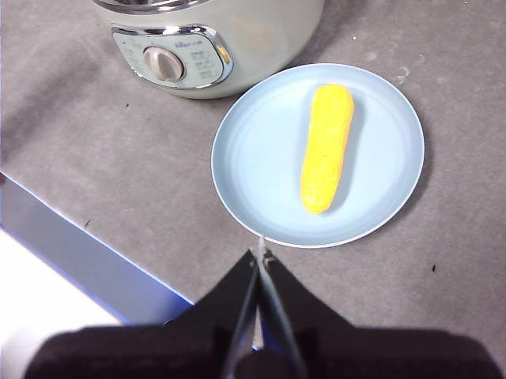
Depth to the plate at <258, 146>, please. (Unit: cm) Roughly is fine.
Approx. 38 cm
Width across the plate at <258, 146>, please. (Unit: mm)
Approx. 198 mm
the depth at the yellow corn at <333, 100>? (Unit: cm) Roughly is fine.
Approx. 34 cm
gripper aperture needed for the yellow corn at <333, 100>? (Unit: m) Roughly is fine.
Approx. 0.03 m
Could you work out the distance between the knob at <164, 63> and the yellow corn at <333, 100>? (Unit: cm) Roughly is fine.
Approx. 16 cm
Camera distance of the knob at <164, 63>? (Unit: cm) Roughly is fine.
Approx. 34 cm
